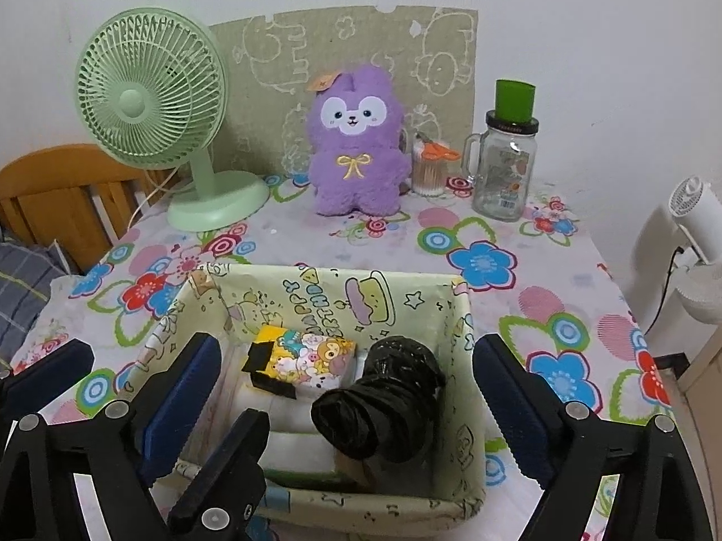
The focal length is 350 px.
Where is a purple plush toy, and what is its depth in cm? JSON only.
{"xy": [357, 151], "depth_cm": 44.4}
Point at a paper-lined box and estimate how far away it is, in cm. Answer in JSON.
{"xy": [455, 504], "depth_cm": 10.8}
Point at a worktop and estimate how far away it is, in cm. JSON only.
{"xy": [545, 285], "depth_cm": 34.0}
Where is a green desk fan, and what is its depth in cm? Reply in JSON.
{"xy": [151, 105], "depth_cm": 32.7}
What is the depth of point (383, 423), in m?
0.137
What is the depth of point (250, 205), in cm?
50.6
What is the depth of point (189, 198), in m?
0.519
